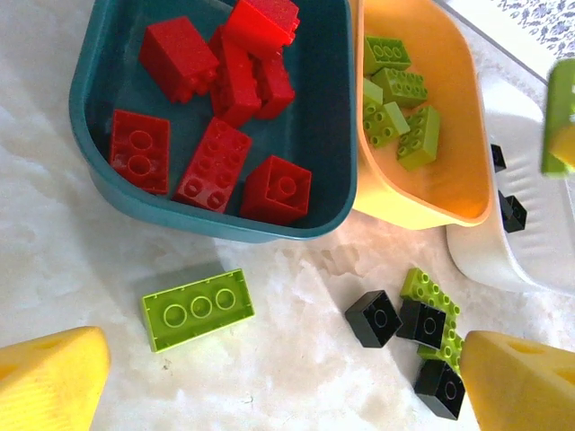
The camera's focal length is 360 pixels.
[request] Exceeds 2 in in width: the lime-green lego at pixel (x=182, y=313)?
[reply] no
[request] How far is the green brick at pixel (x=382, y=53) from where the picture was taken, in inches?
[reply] It's roughly 14.4 in from the lens.
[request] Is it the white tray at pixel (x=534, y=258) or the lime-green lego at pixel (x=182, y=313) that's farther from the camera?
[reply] The white tray, by depth.
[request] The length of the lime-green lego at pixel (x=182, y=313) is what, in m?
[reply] Approximately 0.063 m.
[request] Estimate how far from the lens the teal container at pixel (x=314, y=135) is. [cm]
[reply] 27.4 cm or so.
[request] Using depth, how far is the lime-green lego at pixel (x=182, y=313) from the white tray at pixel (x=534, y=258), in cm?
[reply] Around 41.8 cm, point to point.
